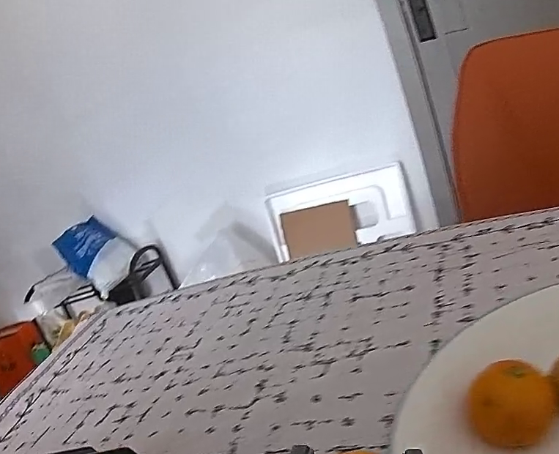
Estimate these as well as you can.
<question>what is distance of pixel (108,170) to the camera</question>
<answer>2.02 metres.</answer>
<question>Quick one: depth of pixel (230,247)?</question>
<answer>1.77 metres.</answer>
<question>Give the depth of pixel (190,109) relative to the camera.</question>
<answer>1.85 metres.</answer>
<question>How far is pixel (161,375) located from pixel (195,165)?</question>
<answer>1.55 metres.</answer>
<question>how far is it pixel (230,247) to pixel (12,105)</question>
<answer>1.15 metres.</answer>
